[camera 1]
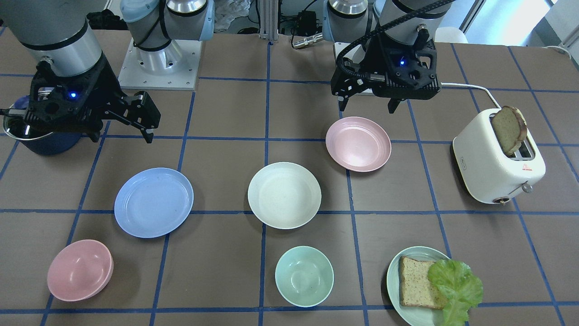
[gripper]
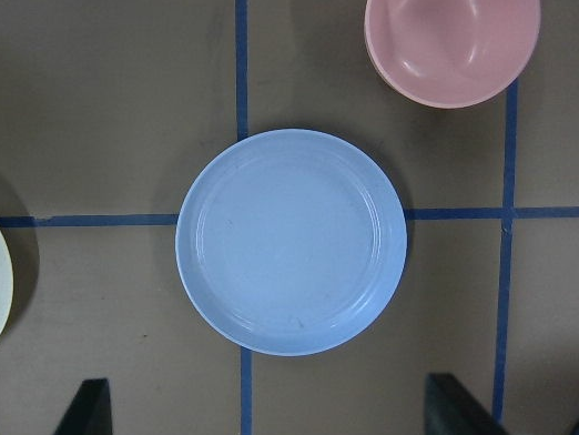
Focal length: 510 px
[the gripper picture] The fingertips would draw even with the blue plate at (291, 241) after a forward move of 12.2 inches.
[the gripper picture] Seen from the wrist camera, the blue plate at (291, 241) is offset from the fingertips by 1.8 inches to the right.
